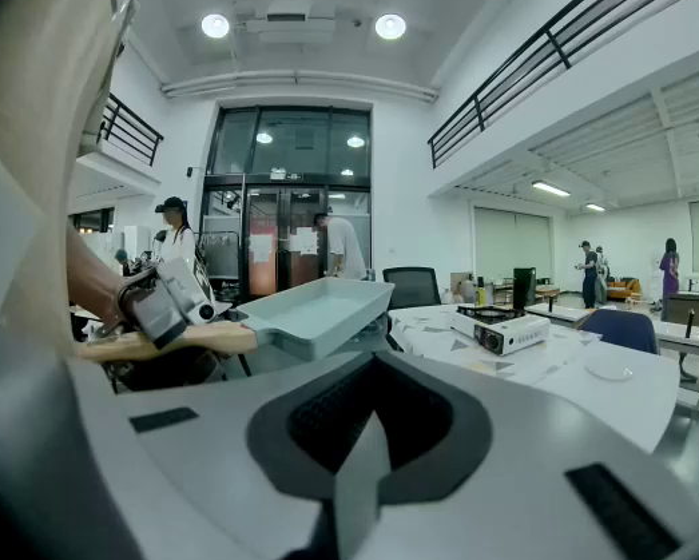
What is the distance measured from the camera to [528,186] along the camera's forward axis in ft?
9.673

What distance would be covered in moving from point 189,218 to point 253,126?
2.285 meters

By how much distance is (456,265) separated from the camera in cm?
400.9

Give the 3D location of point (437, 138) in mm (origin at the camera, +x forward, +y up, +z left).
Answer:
(3243, 2862, -1745)

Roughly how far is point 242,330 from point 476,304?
1.098 m

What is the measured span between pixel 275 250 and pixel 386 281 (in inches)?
111.16

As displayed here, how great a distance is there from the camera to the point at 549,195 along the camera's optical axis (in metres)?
3.141

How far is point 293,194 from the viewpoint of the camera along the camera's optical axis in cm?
369.7

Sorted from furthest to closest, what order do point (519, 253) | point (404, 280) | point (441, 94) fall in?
point (519, 253) → point (441, 94) → point (404, 280)

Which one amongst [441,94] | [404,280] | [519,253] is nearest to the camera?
[404,280]

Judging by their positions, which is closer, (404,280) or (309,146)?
(404,280)

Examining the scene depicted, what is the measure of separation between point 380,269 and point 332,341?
12.075 ft

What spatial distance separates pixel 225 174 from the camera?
11.480ft

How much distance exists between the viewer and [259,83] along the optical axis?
9.482 ft

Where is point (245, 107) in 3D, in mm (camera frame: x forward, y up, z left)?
(3322, 3667, 2444)

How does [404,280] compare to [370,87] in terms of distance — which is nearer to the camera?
[404,280]

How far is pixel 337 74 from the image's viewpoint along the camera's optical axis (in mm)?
2763

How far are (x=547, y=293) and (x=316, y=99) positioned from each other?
6601 millimetres

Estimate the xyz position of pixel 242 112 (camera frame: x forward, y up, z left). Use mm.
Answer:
(3368, 3553, 2497)

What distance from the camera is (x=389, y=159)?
353.9cm

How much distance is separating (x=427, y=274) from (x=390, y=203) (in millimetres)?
2497

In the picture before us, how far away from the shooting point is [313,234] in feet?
12.554
